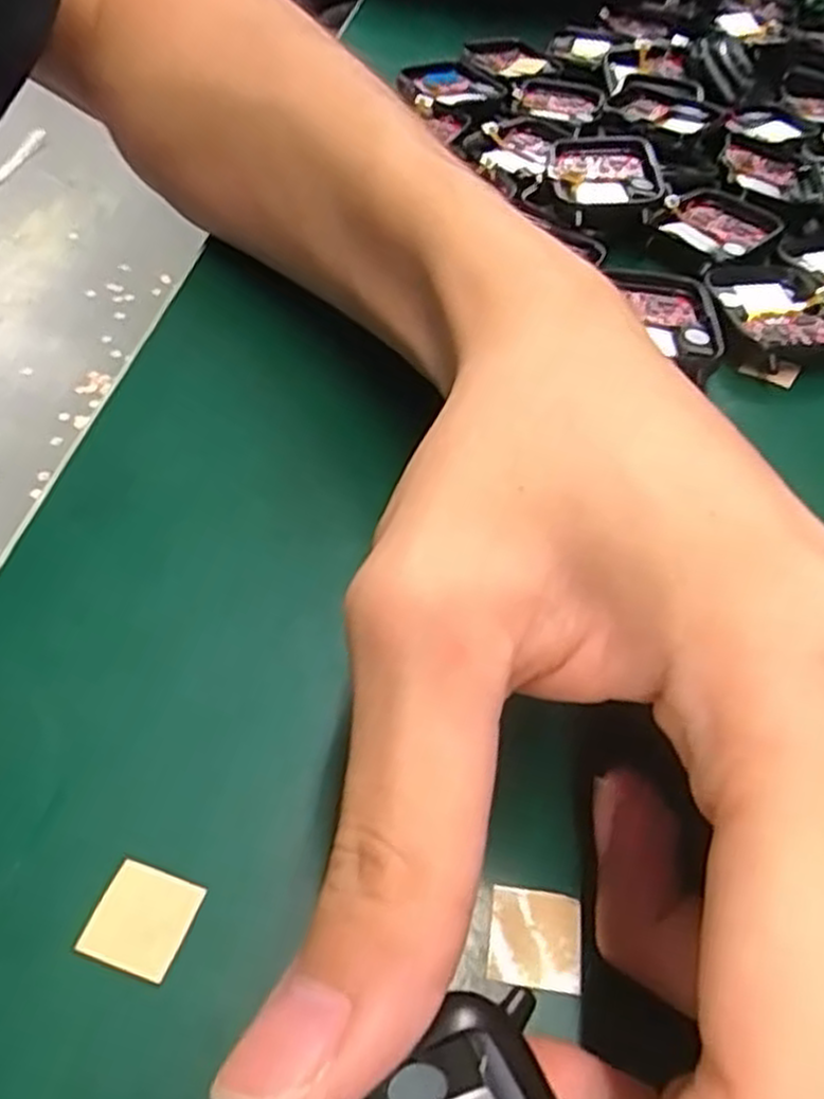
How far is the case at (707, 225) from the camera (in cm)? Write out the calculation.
Endpoints: (665, 199), (773, 242)
Physical span ≈ 4.1 cm
Apparent span = √((773 - 665)² + (242 - 199)²) = 116 px
Focal length ≈ 790 px
Distance from the camera = focal length × physical span / apparent span = 790 × 4.1 / 116 = 27.9 cm
